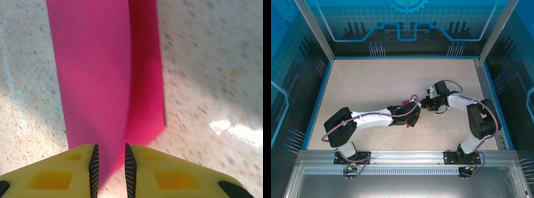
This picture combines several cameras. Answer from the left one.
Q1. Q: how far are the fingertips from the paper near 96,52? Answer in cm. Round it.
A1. About 8 cm.

